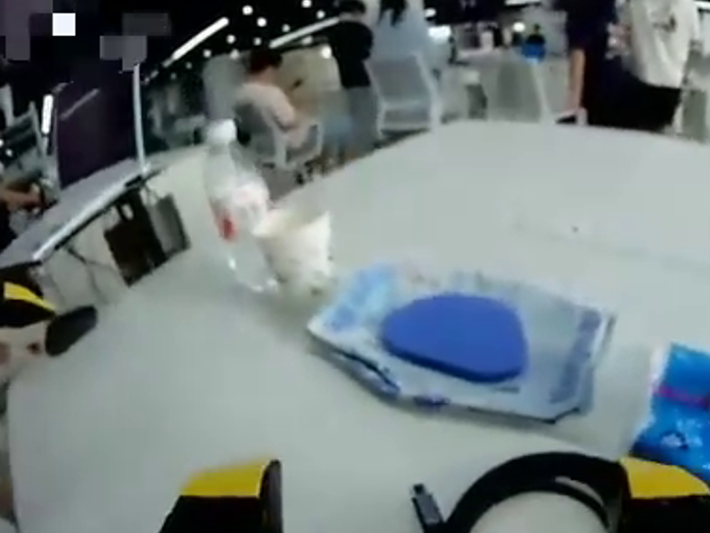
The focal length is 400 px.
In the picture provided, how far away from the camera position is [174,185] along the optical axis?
1743mm

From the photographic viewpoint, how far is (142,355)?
36.9 cm

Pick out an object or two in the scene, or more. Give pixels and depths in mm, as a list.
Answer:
- dark screen (113, 153): 579 mm

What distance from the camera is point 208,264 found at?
52.6 cm

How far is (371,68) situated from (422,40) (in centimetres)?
54.5

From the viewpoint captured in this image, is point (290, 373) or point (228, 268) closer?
point (290, 373)

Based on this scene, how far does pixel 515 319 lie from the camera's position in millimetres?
261

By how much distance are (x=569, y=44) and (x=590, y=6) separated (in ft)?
0.998

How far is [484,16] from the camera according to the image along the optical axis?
272.8 cm

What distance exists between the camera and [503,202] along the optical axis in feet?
1.573

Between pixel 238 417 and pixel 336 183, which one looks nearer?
pixel 238 417

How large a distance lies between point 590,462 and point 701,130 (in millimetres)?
2789

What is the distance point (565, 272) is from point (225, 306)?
0.339 meters

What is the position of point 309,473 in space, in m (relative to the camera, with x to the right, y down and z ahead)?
(-0.031, 0.118, 0.210)

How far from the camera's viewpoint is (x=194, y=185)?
1.818m

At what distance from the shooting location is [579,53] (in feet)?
6.118

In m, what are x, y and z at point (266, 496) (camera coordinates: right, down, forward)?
(-0.024, 0.055, 0.085)

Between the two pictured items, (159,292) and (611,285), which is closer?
(611,285)
